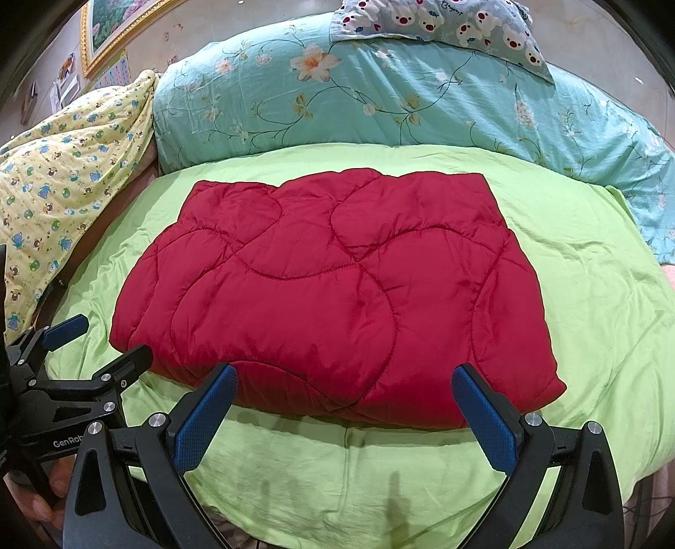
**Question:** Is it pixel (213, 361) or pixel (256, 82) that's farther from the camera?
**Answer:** pixel (256, 82)

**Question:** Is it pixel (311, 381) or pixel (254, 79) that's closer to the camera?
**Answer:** pixel (311, 381)

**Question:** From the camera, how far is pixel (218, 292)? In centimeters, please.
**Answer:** around 22.3 centimeters

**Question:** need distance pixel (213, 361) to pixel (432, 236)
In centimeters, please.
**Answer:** around 22.5 centimeters

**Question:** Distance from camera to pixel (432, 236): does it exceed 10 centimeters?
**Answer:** yes

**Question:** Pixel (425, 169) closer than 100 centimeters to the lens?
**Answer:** yes

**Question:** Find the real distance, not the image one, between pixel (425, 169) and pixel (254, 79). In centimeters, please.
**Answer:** around 47.6 centimeters

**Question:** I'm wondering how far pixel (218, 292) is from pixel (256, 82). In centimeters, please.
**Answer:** around 57.7 centimeters

